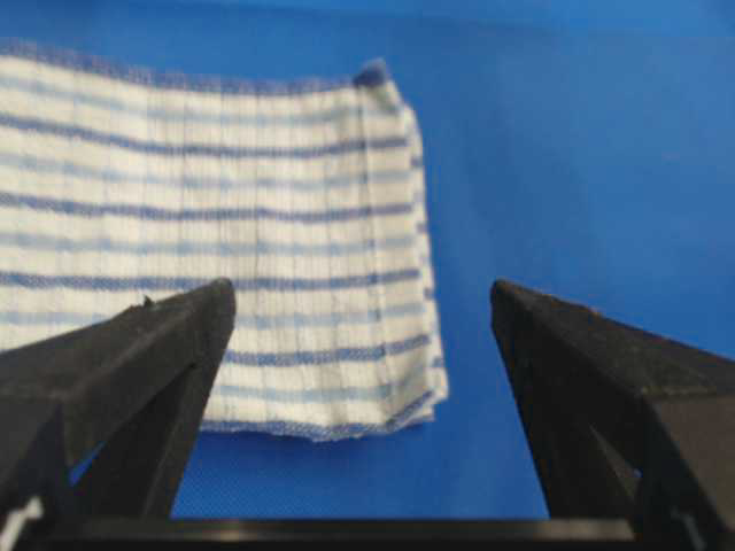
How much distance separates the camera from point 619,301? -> 26.9 cm
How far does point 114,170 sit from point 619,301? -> 18.8 cm
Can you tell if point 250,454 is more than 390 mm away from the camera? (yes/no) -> No
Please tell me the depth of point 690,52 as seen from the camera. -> 32.7 cm
